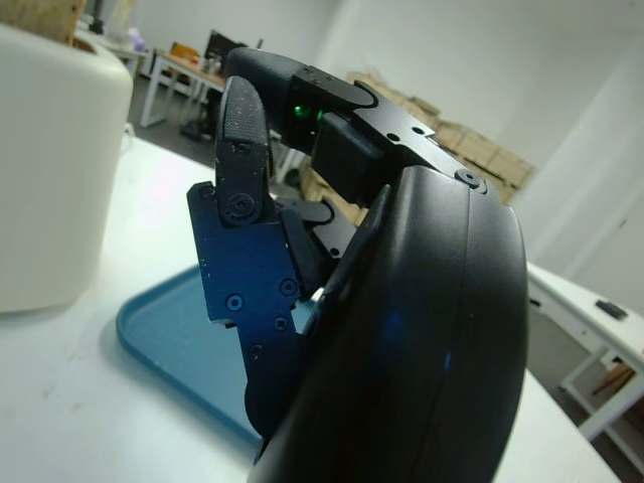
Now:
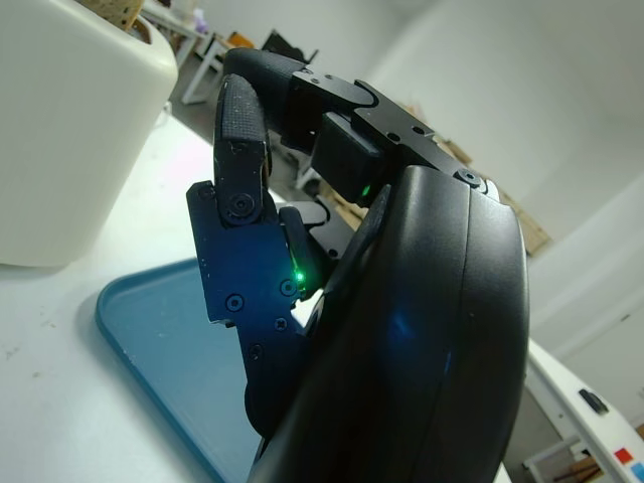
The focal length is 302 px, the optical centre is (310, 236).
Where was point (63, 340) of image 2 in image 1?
[94, 368]
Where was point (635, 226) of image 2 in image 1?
[611, 135]
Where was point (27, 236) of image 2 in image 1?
[30, 278]
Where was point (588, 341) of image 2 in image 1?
[592, 256]
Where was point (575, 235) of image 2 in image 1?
[556, 158]
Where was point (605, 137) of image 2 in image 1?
[562, 55]
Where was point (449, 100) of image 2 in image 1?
[403, 57]
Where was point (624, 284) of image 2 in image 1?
[614, 192]
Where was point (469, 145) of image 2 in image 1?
[434, 97]
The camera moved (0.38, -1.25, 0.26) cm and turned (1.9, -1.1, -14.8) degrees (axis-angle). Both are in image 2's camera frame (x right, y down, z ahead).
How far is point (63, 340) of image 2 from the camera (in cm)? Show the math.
Match in image 1: (94, 368)
Lens distortion: small
Corrected for the turn = (94, 368) rotated by (-1.9, 1.1, 14.8) degrees = (73, 319)
Shift in y = 319 - 340 = -21 px
Pixels from centre = 319 - 236 = 83 px
Depth = (focal length · move down - pixels from centre · move ahead) / shift = (302 · (-1.25) - 83 · 0.26) / (-21) = (-377.5 - 21.58) / (-21) = -399.08 / (-21) = 19.0 cm
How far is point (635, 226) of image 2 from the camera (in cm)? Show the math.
Match in image 1: (611, 135)
Lens distortion: too large to triangulate
Depth ≈ 278.8 cm
